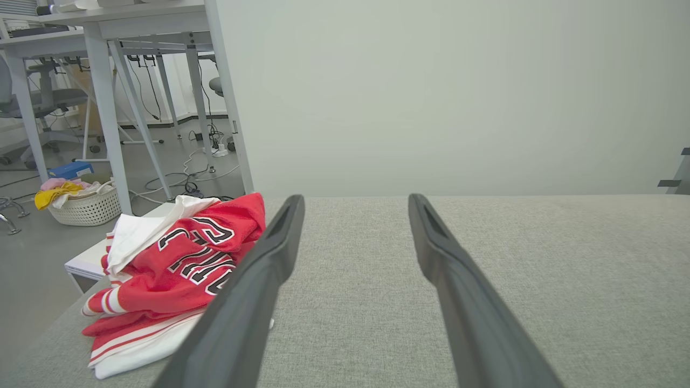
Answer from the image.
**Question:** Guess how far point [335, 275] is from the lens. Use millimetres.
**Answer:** 304 mm.

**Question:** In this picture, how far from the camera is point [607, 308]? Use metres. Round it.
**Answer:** 0.24 m.

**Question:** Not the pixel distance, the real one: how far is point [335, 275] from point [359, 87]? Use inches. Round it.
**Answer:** 18 in.

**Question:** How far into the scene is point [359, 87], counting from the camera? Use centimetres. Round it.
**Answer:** 62 cm.

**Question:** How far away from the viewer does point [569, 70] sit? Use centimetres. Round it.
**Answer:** 56 cm.

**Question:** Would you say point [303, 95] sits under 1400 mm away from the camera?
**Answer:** Yep.

